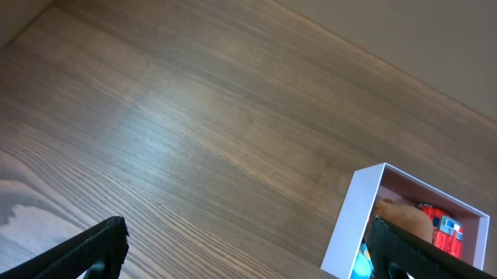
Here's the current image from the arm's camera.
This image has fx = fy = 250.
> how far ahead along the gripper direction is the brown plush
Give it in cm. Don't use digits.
twenty-four centimetres
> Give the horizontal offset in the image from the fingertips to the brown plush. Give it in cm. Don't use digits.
twenty-five centimetres right
